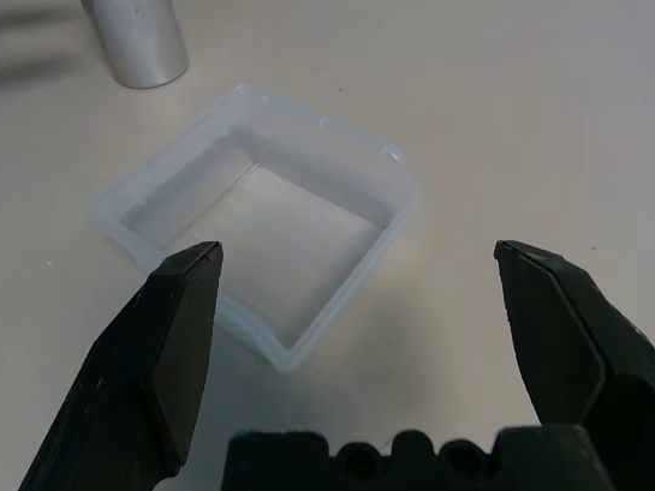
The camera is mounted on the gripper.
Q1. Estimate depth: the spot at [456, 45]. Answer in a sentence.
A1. The depth is 34.1 cm.

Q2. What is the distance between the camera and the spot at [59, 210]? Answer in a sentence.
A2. I'd say 25.9 cm.

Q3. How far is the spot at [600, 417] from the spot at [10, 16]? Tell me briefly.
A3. Estimated: 51.1 cm.

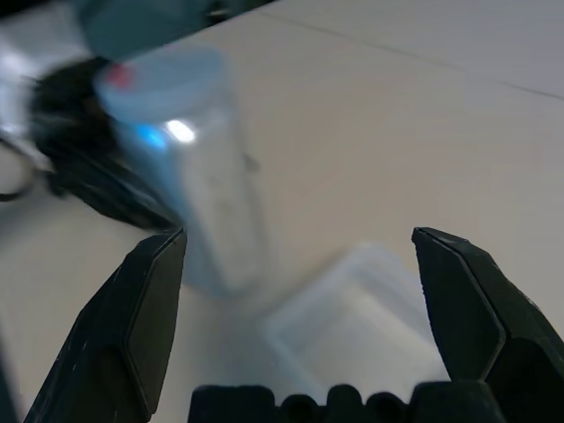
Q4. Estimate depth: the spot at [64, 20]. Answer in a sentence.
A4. The depth is 21.2 cm.

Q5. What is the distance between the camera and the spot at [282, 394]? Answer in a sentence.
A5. I'd say 25.9 cm.

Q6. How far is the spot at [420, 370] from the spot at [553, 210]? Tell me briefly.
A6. Estimated: 20.3 cm.

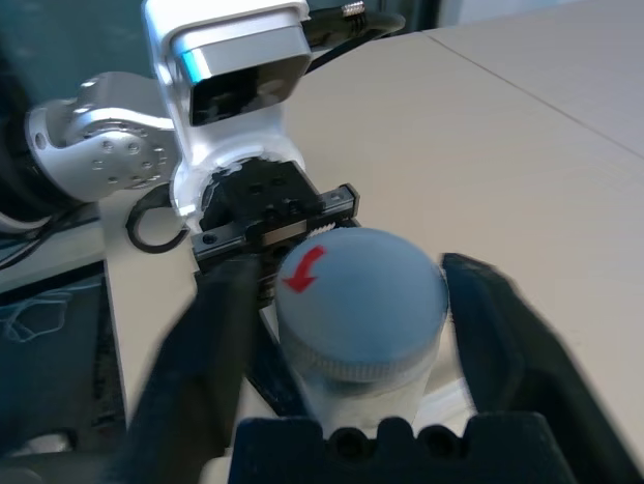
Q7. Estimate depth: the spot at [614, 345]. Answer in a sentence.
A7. The depth is 32.6 cm.

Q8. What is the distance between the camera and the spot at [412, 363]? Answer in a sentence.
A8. I'd say 11.1 cm.

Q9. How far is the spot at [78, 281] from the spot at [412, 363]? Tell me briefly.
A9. Estimated: 142.2 cm.

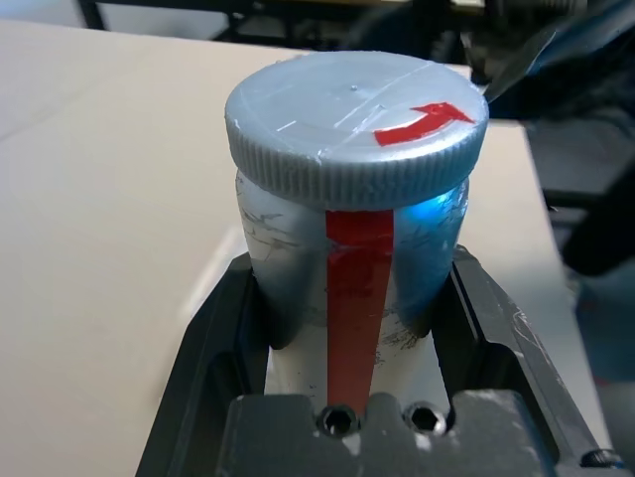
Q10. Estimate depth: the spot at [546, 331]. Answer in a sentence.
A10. The depth is 27.9 cm.

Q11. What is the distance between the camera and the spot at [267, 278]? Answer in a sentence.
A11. I'd say 9.0 cm.

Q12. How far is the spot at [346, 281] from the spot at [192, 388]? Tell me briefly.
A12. Estimated: 3.5 cm.

